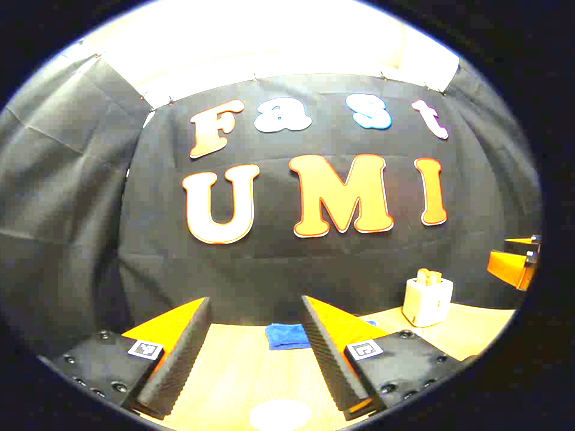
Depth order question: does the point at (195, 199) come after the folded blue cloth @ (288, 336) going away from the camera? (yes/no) yes
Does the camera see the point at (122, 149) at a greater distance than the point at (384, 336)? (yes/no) yes
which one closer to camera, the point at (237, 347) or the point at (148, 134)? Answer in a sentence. Between the point at (237, 347) and the point at (148, 134), the one that comes first in depth is the point at (237, 347).
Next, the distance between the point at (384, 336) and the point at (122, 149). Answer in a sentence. A string stretched from the point at (384, 336) to the point at (122, 149) would measure 105 centimeters.
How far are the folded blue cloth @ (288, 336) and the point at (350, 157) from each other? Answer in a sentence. From the folded blue cloth @ (288, 336) to the point at (350, 157) it is 76 centimeters.
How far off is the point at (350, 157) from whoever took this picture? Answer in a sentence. In this image, the depth of the point at (350, 157) is roughly 69 centimeters.
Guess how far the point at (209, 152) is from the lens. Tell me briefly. The camera depth at the point at (209, 152) is 72 centimeters.
